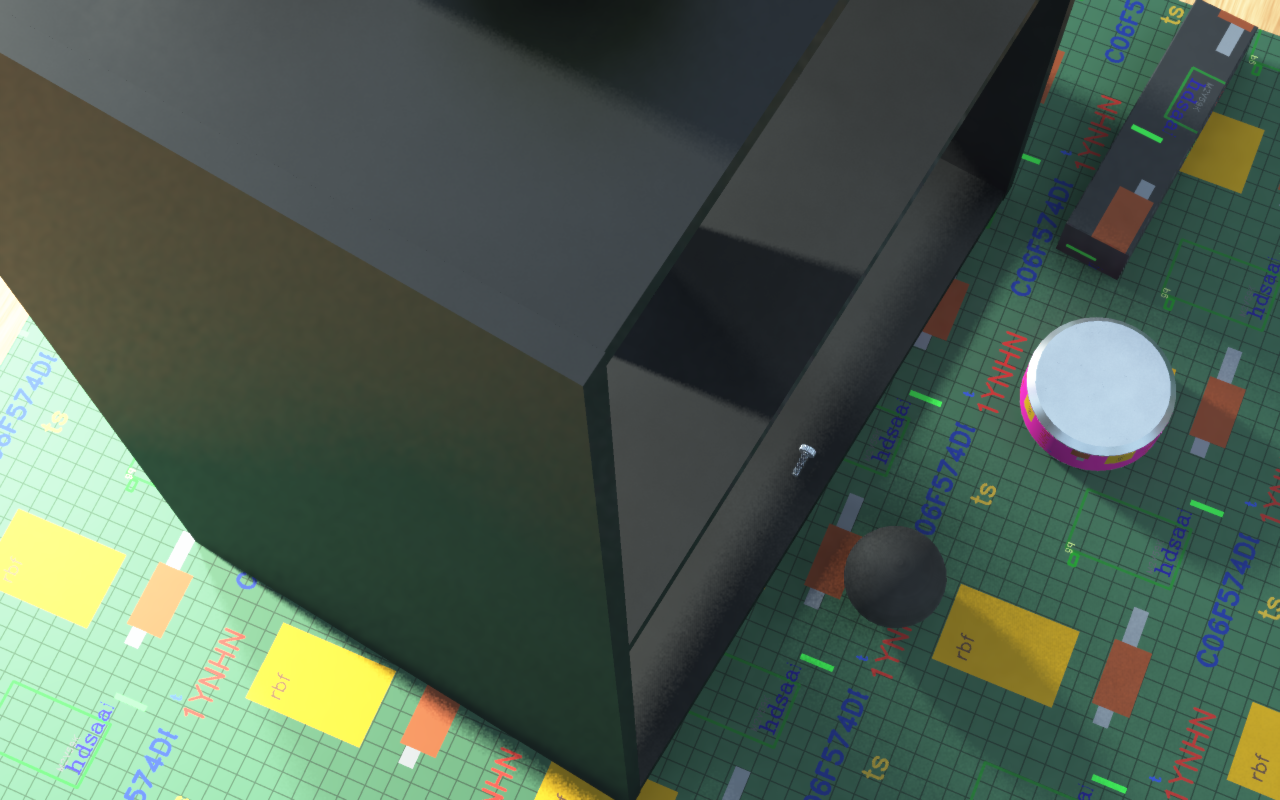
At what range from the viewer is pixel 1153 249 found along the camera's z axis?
1.262 meters

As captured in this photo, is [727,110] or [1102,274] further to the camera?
[1102,274]

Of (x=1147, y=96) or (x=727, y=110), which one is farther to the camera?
(x=1147, y=96)

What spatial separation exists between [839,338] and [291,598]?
1.151ft

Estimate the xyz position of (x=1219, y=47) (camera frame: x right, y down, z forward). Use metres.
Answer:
(0.351, -0.213, 1.268)

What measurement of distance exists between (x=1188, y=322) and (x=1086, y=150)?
12.6cm

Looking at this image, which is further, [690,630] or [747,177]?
[690,630]

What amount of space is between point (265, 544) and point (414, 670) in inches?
5.23

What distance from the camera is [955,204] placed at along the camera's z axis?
126.2cm

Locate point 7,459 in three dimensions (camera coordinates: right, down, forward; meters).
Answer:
(-0.370, 0.035, 1.225)

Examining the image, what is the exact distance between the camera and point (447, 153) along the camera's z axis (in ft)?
1.864

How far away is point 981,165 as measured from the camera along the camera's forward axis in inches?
49.32

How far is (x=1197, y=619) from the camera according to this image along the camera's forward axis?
1.181 meters

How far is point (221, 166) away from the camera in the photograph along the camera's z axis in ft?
1.861

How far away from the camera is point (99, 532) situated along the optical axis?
47.57 inches

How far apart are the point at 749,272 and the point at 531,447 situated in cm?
29.8

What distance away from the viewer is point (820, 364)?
1.227 metres
